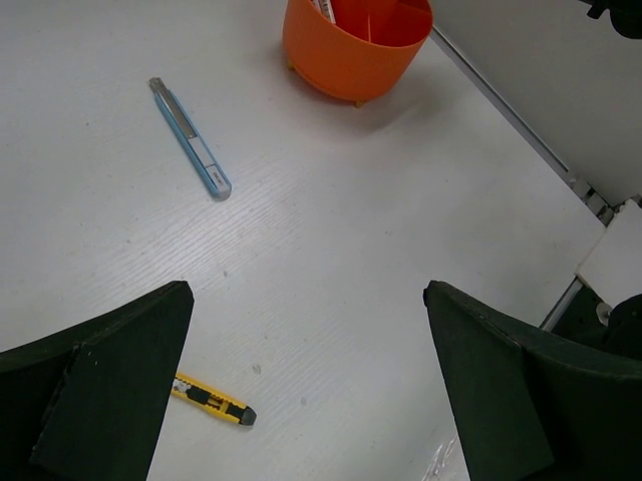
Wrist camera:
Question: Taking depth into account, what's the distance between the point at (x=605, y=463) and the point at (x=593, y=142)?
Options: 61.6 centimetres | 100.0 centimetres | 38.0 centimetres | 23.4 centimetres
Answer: 61.6 centimetres

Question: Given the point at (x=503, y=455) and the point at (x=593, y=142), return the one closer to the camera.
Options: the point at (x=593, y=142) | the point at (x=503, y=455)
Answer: the point at (x=503, y=455)

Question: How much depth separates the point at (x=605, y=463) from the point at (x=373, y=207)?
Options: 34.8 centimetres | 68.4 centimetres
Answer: 34.8 centimetres

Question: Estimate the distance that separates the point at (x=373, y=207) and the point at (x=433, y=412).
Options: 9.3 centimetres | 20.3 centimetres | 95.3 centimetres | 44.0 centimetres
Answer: 20.3 centimetres

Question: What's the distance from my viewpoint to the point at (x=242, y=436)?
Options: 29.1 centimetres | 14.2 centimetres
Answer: 29.1 centimetres

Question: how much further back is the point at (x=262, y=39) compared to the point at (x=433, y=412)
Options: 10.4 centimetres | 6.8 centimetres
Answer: 10.4 centimetres

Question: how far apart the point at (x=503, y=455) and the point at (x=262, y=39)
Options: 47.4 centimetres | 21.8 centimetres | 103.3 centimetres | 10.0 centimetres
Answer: 47.4 centimetres

